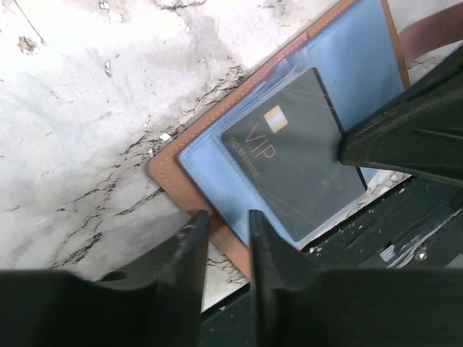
Any idea how wide the snagged black card at [281, 141] is?

approximately 6 cm

How far is the snagged black card at [281, 141] from me, looking through this camera?

approximately 16 cm

